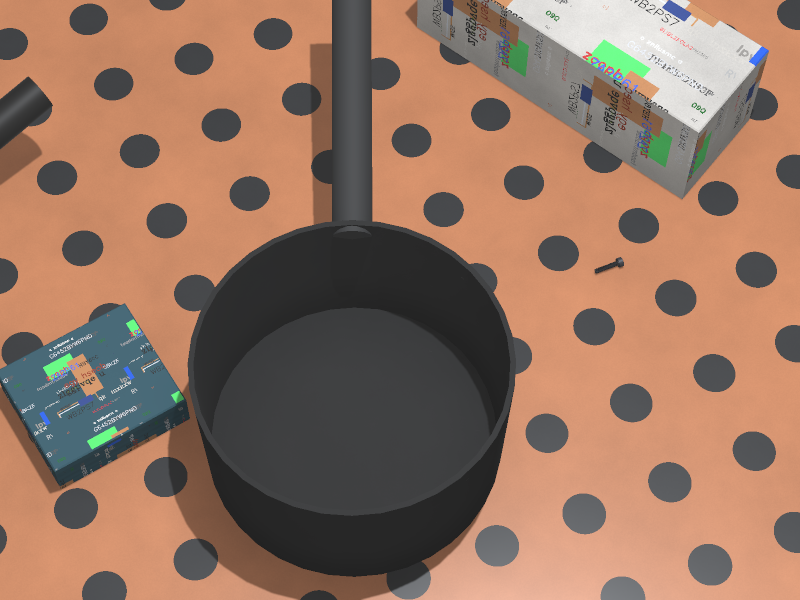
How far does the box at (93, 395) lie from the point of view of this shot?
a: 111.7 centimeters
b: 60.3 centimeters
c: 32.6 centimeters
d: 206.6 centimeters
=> a
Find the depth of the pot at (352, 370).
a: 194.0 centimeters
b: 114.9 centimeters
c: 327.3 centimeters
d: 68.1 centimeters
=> b
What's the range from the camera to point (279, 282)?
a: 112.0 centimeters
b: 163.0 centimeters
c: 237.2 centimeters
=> a
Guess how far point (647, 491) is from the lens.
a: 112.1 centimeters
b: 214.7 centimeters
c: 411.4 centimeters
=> a
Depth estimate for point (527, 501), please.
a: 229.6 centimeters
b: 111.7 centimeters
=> b
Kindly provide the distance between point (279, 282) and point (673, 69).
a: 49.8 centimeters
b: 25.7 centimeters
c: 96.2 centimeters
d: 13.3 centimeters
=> b
